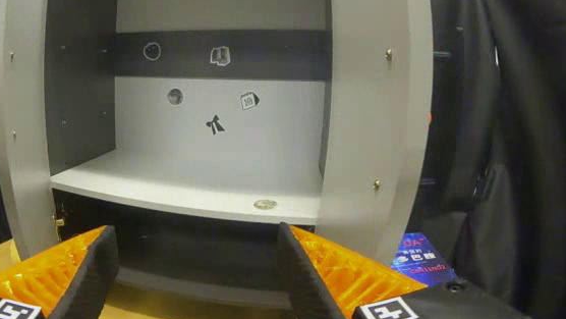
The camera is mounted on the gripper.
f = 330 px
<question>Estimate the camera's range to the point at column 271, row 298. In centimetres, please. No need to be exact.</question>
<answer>Estimated at 56 cm.</answer>
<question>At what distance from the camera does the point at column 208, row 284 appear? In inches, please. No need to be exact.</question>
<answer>Roughly 23 in from the viewpoint.</answer>
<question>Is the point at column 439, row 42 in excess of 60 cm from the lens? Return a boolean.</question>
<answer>true</answer>
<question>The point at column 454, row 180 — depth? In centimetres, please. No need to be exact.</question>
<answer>101 cm.</answer>
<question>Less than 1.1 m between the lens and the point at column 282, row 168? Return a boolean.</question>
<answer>true</answer>
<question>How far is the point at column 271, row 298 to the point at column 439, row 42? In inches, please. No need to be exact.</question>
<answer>Roughly 37 in.</answer>
